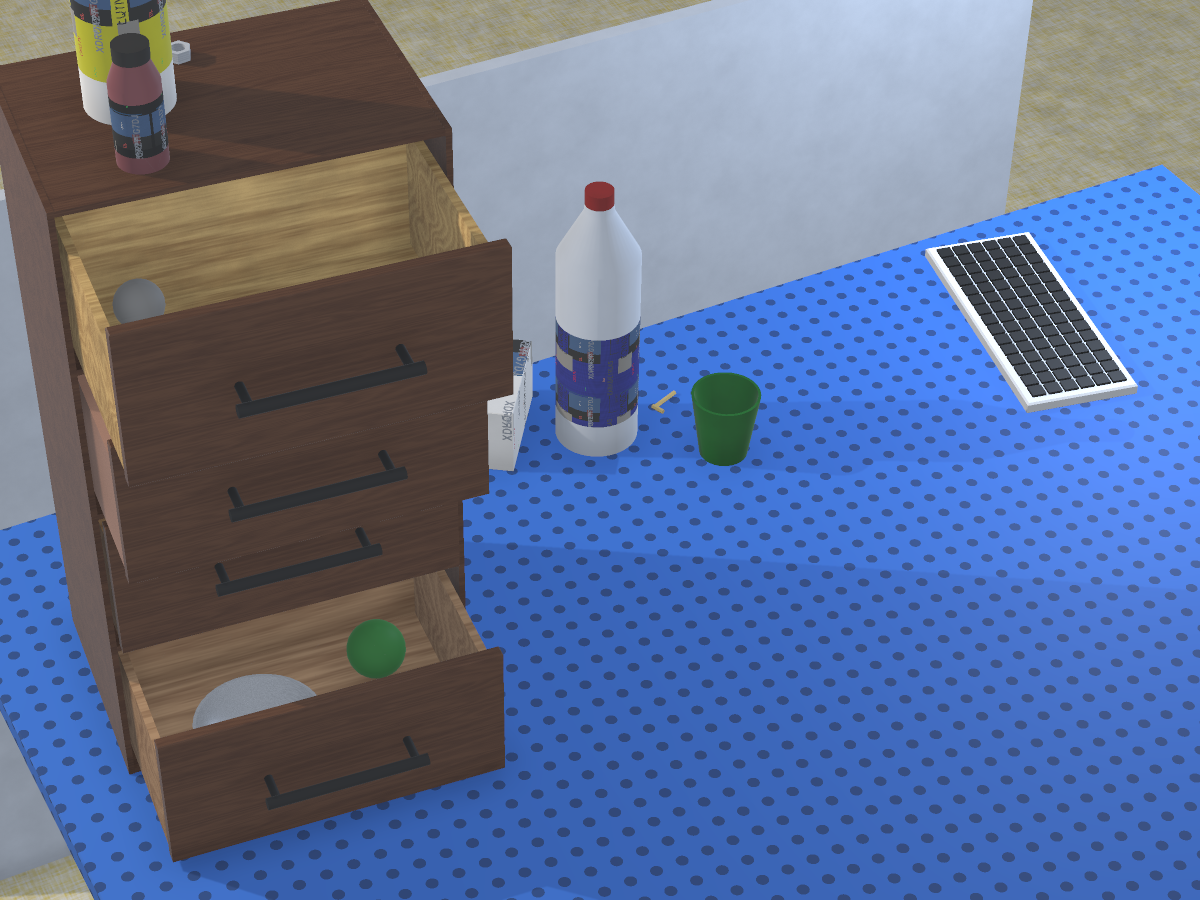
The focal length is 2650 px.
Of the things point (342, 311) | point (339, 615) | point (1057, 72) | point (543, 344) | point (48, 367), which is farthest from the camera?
point (1057, 72)

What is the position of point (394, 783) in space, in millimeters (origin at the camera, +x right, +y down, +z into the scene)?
(-187, 303, 2415)

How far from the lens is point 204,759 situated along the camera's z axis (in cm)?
230.3

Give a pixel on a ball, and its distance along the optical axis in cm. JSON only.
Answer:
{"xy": [138, 301], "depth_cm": 216.3}

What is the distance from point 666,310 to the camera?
3.432 m

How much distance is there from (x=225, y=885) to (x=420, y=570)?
33.1 centimetres

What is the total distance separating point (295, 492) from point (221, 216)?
23.7 centimetres

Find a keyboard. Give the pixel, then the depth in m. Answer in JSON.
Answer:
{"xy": [1030, 322], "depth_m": 2.979}

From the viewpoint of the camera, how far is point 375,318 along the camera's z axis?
2.034m

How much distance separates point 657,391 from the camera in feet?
9.525

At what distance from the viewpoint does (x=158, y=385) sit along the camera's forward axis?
1.993 meters

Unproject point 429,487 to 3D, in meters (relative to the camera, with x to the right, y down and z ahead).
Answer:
(-0.144, 0.032, 2.249)

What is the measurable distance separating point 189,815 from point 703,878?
459 mm

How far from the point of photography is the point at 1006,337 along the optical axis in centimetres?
295.7

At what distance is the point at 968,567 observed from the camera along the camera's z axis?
8.825ft

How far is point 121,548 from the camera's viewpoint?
86.42 inches

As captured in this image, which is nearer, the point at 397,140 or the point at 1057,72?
the point at 397,140

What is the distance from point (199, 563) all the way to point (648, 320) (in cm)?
131.4

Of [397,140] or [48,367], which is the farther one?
[48,367]
